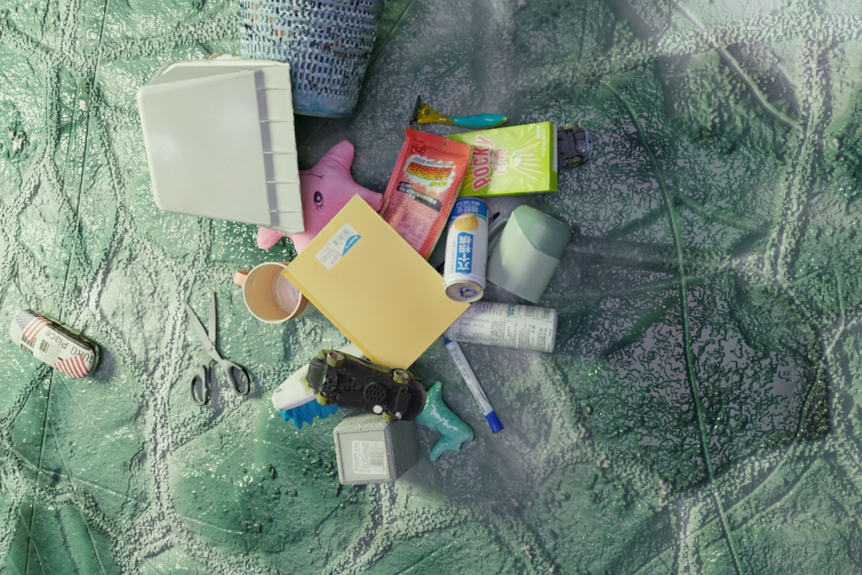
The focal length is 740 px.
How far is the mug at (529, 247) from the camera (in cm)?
96.2
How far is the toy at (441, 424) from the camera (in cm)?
102.1
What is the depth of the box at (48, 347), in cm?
118.0
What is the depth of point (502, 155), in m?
0.946
